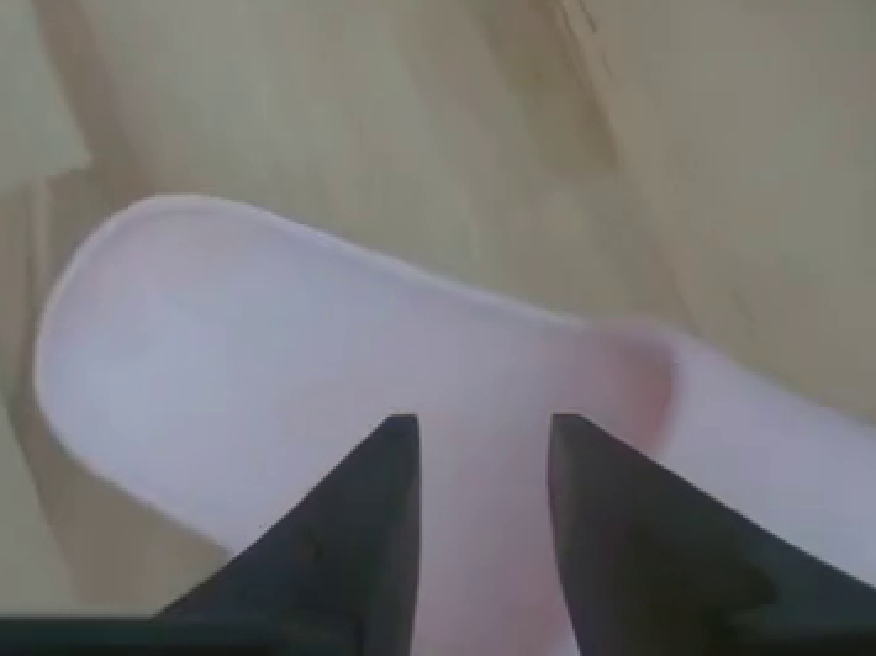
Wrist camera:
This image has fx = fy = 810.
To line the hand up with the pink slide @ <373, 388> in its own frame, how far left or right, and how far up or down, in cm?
The gripper should go 2.3 cm left and 4.3 cm down.

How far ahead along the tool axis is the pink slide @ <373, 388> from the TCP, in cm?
About 10.3 cm, forward only.

